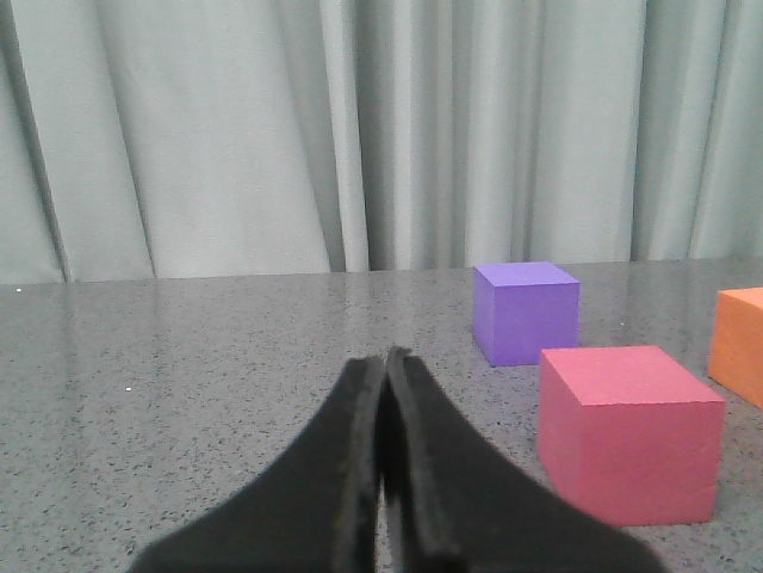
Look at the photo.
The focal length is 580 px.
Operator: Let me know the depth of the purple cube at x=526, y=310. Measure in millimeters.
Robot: About 407 mm
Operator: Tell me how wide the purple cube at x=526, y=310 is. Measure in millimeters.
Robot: About 80 mm
